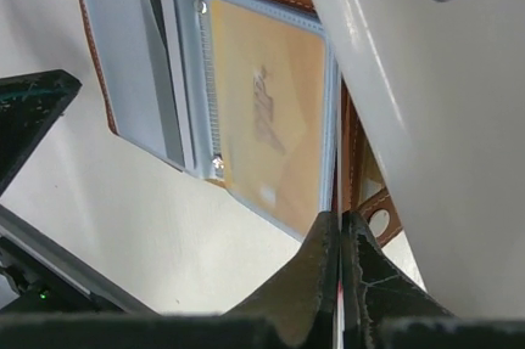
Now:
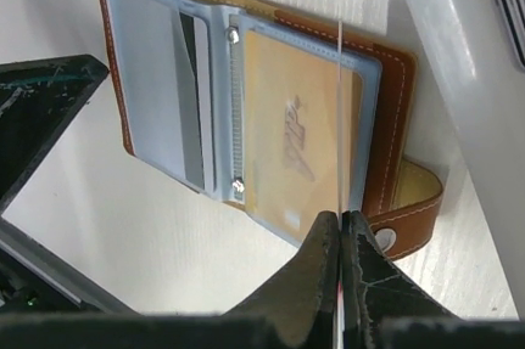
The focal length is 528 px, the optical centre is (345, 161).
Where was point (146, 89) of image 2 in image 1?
[124, 67]
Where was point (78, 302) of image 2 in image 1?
[88, 294]
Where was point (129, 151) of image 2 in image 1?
[114, 131]
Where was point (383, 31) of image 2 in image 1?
out of view
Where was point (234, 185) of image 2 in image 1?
[214, 162]
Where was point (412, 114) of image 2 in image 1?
hidden
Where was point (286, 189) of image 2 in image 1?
[258, 162]
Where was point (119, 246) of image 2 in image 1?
[117, 230]
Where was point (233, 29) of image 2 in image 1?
out of view
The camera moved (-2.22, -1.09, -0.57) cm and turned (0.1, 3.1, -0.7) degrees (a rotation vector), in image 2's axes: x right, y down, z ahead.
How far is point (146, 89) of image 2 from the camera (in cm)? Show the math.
In image 1: (124, 67)
Lens distortion: small
Corrected for the turn = (124, 67) rotated by (-0.1, -3.1, 0.7) degrees = (91, 63)
Parallax in x = 91 - 146 = -55 px
Pixels from centre = 91 - 345 = -254 px
Depth = (focal length · move right - pixels from centre · move ahead) / parallax = (528 · (-2.22) - (-254) · (-0.57)) / (-55) = (-1172.16 - 144.78) / (-55) = -1316.94 / (-55) = 23.9 cm
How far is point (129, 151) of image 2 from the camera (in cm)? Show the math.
In image 1: (114, 131)
Lens distortion: small
Corrected for the turn = (114, 131) rotated by (-0.1, -3.1, 0.7) degrees = (80, 128)
Parallax in x = 80 - 129 = -49 px
Pixels from centre = 80 - 345 = -265 px
Depth = (focal length · move right - pixels from centre · move ahead) / parallax = (528 · (-2.22) - (-265) · (-0.57)) / (-49) = (-1172.16 - 151.05) / (-49) = -1323.21 / (-49) = 27.0 cm
